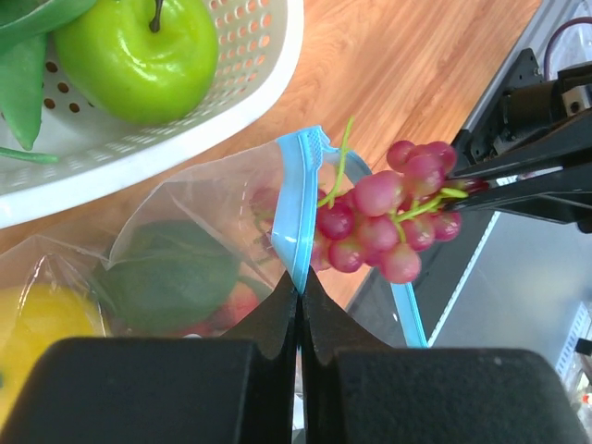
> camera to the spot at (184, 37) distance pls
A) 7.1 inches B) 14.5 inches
A
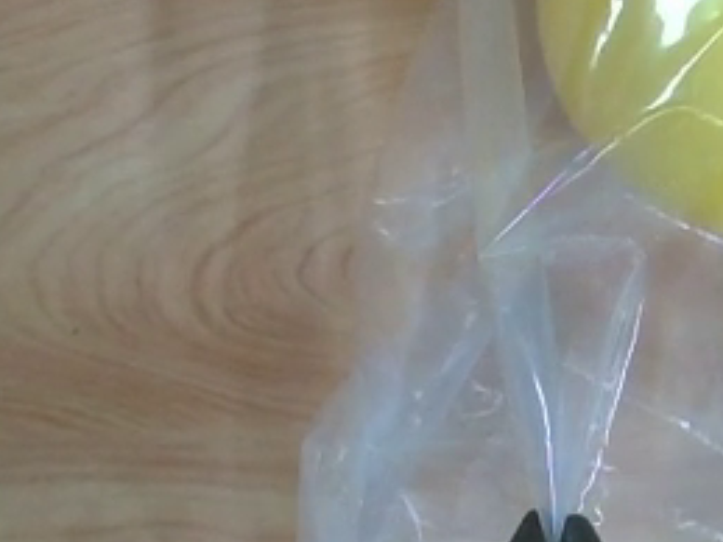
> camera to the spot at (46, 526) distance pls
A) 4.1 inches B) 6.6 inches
B
